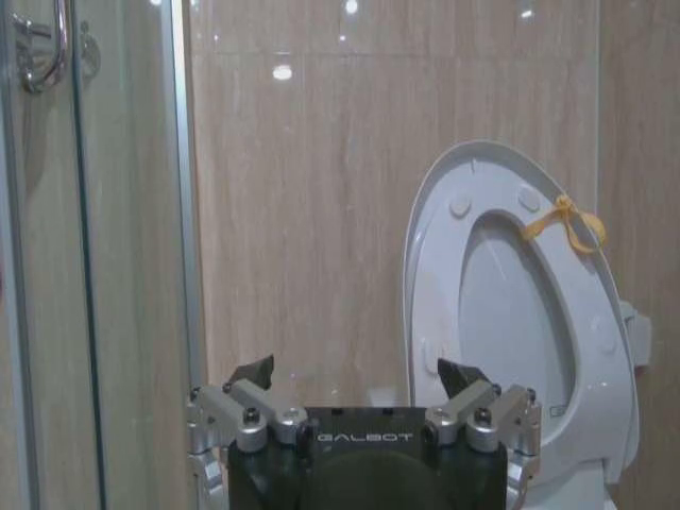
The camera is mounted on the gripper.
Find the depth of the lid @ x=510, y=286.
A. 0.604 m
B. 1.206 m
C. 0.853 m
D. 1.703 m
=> A. 0.604 m
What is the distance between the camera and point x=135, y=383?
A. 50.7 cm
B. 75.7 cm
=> A. 50.7 cm
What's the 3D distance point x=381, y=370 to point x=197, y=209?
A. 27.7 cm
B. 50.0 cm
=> B. 50.0 cm
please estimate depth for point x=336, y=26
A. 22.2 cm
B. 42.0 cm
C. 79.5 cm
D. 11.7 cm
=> C. 79.5 cm
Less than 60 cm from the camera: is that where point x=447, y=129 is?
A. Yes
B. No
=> B. No
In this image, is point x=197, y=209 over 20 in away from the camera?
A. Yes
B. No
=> A. Yes
